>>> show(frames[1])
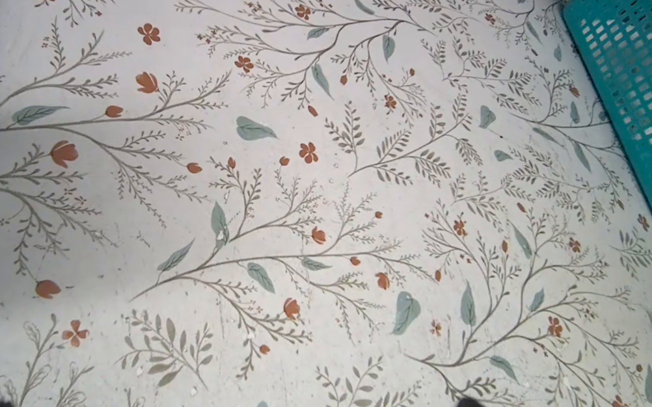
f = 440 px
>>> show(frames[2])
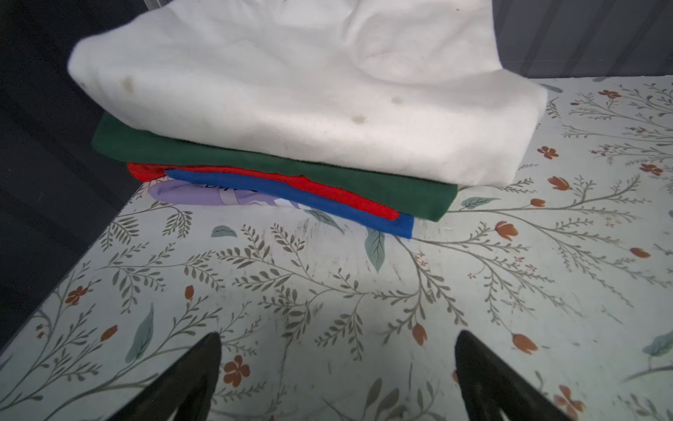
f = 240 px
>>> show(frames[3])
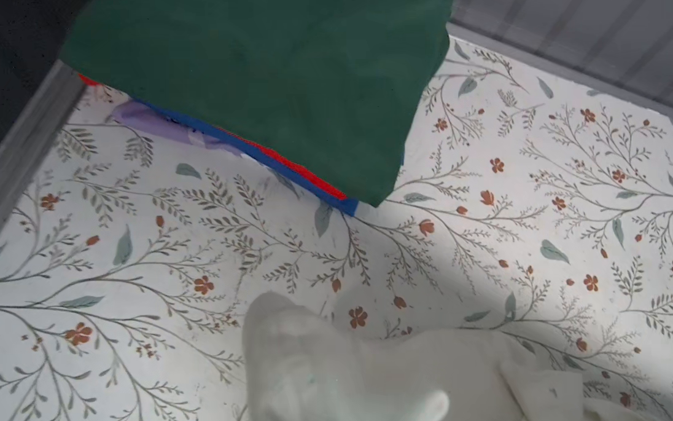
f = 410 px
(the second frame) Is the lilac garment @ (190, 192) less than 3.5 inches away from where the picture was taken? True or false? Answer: False.
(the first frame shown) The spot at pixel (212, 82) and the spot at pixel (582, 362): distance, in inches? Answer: 14.2 inches.
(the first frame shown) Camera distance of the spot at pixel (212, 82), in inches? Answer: 12.1 inches.
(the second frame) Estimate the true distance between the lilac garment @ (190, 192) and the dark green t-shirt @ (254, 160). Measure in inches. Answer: 3.3 inches.
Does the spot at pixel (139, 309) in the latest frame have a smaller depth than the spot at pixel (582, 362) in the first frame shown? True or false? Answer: True.
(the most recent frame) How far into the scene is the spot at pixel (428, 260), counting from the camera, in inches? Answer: 14.7 inches.
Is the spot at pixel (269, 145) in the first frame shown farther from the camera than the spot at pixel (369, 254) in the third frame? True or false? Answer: False.
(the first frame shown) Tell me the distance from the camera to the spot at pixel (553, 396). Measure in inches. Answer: 15.0 inches.
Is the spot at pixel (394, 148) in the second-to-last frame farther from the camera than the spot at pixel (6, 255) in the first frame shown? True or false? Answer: False.
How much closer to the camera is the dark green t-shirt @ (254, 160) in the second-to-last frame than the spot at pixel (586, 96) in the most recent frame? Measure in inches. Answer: 12.6 inches.
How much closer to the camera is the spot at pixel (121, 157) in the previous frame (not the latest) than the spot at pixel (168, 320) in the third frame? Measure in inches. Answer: 5.5 inches.
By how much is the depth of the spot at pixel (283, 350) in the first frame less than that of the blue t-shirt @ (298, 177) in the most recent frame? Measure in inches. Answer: 3.8 inches.
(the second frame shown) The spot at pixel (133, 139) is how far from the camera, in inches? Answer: 7.1 inches.
